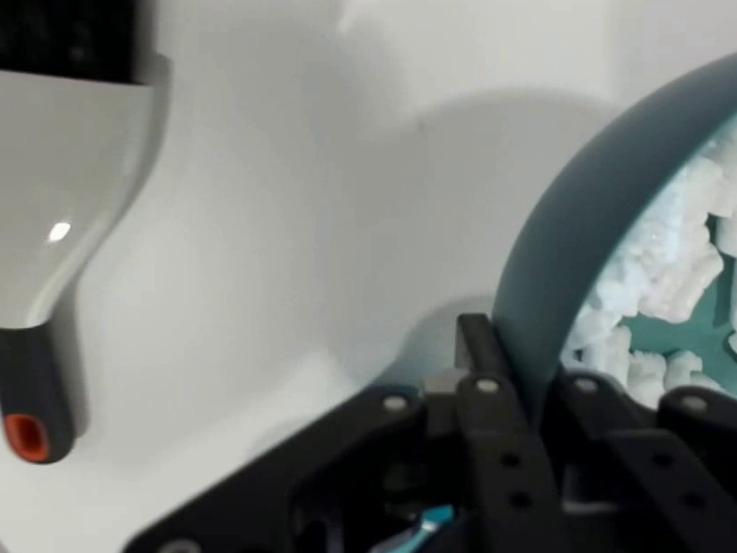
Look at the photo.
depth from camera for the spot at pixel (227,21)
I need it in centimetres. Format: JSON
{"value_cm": 28.4}

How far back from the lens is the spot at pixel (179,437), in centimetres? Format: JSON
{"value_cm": 38.5}

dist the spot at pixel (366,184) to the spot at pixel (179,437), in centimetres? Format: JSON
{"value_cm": 19.0}

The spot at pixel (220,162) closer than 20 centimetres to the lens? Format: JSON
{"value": false}

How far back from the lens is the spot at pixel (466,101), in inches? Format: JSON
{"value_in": 11.6}

